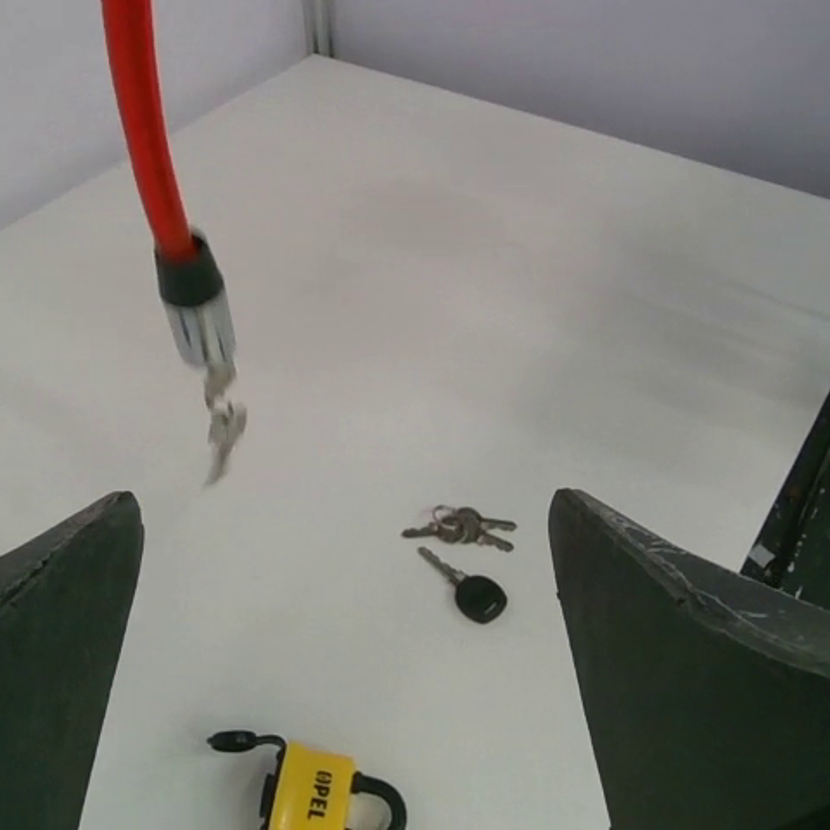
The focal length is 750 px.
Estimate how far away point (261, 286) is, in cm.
64.1
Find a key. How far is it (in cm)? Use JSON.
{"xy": [478, 592], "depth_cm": 43.0}
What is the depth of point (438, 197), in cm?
71.8
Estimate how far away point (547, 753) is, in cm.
37.4
